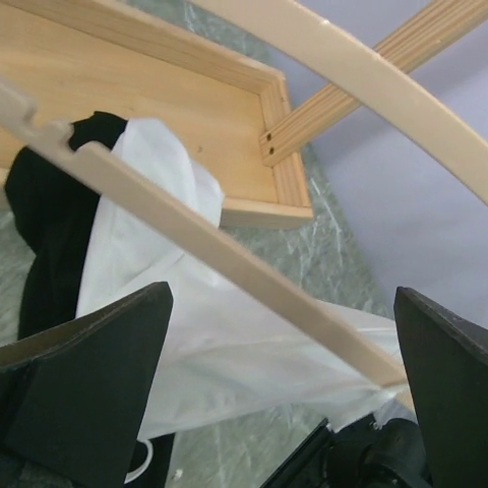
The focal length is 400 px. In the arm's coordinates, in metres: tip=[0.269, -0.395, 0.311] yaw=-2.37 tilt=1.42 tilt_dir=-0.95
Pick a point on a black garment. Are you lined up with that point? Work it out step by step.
Black garment: at (53, 207)
Spot straight below the gripper: (62, 378)
Offset right in the picture ≈ -0.053 m
Offset up in the picture ≈ 0.124 m
Picture right, in the arm's axes = (cos(yaw), sin(yaw)) = (cos(-2.37), sin(-2.37)) = (-0.717, -0.697)
Picture up, in the arm's axes = (-sin(yaw), cos(yaw)) = (0.697, -0.717)
Move = offset right · picture right + offset up · picture up = -0.053 · (-0.717, -0.697) + 0.124 · (0.697, -0.717) = (0.124, -0.052) m
Goal = tip + move = (0.269, -0.395) + (0.124, -0.052) = (0.393, -0.447) m
Distance to move = √(0.124² + (-0.052)²) = 0.134 m
Lined up (within 0.02 m)? 0.134 ≥ 0.02, so no
